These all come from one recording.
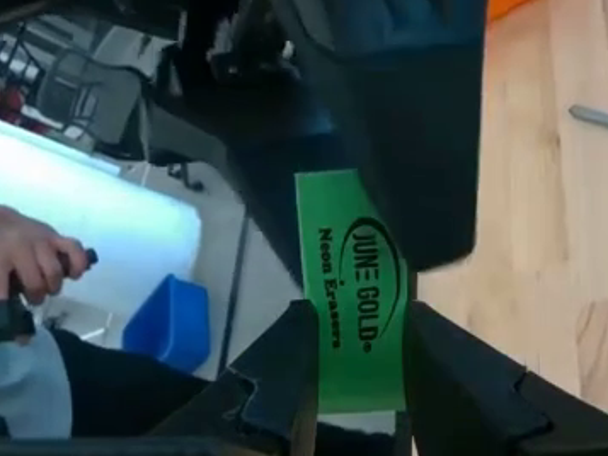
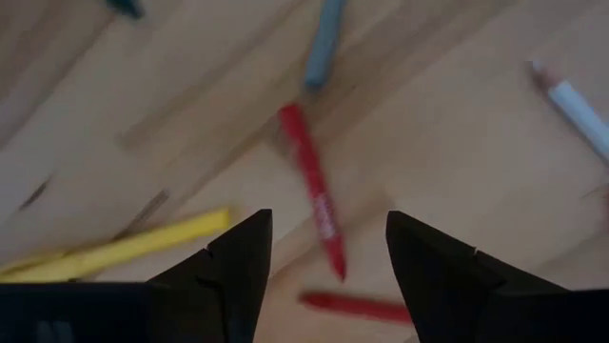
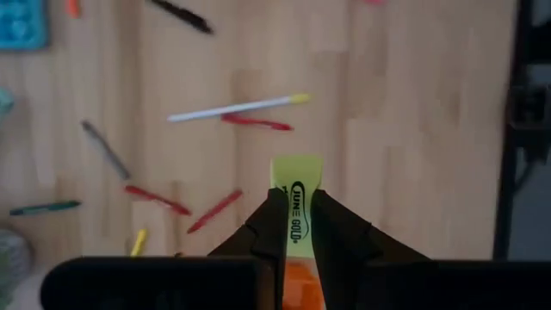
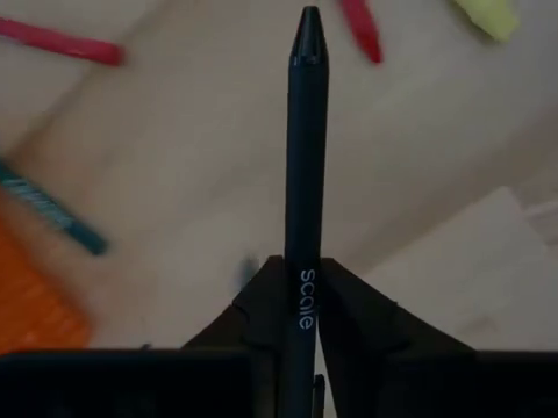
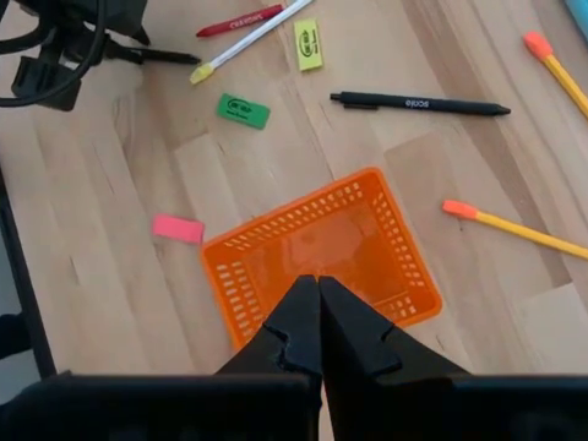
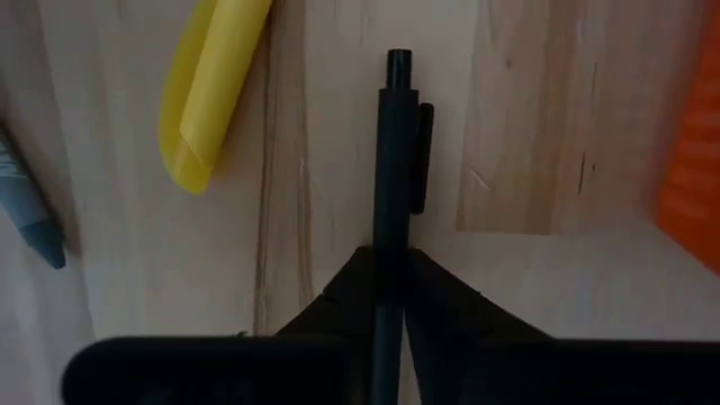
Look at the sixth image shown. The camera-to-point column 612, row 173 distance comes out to 99 millimeters.
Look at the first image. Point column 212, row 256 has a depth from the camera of 2877 millimeters.
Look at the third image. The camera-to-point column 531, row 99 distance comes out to 309 millimeters.
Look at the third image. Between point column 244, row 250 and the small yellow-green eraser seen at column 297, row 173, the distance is 44 millimeters.
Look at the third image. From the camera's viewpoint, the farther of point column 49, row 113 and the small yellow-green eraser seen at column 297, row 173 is point column 49, row 113.
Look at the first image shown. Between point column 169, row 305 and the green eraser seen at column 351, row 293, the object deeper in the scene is point column 169, row 305.
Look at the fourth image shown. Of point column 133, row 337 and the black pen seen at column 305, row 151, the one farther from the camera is point column 133, row 337.
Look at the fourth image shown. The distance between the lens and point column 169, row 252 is 170 millimeters.
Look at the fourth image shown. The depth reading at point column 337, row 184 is 157 millimeters.
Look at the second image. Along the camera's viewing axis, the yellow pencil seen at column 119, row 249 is 141 millimeters out.
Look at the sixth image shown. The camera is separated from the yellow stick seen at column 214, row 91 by 85 millimeters.
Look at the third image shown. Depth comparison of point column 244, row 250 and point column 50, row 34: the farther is point column 50, row 34.
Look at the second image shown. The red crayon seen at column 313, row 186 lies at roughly 133 millimeters from the camera.
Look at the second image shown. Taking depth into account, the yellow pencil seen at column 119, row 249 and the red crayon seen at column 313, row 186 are 94 millimeters apart.
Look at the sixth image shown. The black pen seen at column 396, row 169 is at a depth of 93 millimeters.
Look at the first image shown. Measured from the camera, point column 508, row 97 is 505 millimeters away.
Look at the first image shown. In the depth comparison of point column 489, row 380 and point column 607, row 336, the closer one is point column 489, row 380.
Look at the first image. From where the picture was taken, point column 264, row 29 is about 148 millimeters away.
